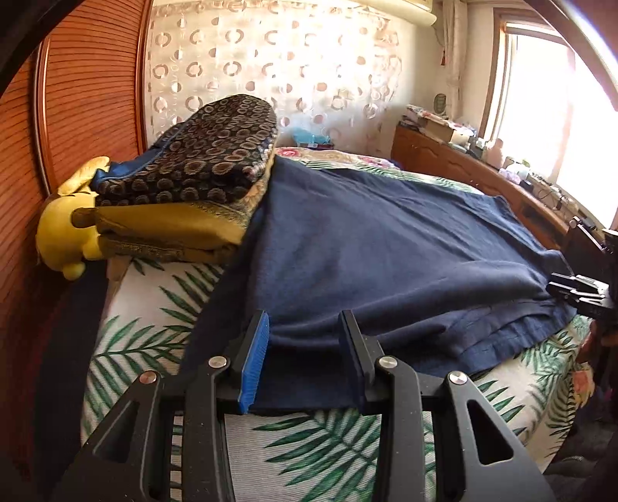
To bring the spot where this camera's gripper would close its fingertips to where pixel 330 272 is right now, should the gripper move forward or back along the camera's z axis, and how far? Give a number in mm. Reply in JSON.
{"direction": "forward", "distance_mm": 27}

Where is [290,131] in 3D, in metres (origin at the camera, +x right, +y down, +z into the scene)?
(-0.113, -1.078, 1.800)

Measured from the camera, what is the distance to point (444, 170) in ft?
4.82

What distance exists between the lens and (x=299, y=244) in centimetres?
17.0

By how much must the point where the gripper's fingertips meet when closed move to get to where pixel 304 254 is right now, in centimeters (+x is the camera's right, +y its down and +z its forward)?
(0.1, -3.9, 3.3)

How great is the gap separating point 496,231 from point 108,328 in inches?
18.04

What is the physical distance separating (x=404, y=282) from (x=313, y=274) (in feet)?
0.22

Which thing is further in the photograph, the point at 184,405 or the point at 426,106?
the point at 426,106

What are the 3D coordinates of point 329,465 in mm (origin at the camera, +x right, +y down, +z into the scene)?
(13, 101, 85)

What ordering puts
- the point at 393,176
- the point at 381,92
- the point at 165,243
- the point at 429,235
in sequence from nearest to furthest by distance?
the point at 165,243
the point at 429,235
the point at 393,176
the point at 381,92

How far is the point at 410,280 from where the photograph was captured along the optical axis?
0.17 meters

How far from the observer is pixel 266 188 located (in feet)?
0.77

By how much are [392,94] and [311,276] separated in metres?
2.28

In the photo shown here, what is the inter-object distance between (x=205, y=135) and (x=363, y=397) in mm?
307

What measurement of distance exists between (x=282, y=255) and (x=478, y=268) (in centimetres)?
17.4

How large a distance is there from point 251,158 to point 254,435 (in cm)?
19.5

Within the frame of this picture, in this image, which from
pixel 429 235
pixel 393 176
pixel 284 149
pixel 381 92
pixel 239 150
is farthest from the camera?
pixel 381 92

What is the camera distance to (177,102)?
1.41 meters

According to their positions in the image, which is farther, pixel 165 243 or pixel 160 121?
pixel 160 121

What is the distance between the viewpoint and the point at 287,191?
23.0 centimetres

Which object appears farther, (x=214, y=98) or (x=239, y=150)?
(x=214, y=98)

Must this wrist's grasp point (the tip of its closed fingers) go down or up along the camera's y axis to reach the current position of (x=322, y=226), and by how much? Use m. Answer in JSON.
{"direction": "up", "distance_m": 0.062}

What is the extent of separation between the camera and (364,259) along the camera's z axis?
0.17 m

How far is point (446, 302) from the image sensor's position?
0.15m

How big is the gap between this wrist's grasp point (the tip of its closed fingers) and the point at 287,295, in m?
0.02

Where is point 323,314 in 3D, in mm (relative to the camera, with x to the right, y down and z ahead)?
(11, 31, 134)

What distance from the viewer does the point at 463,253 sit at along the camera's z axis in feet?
0.70
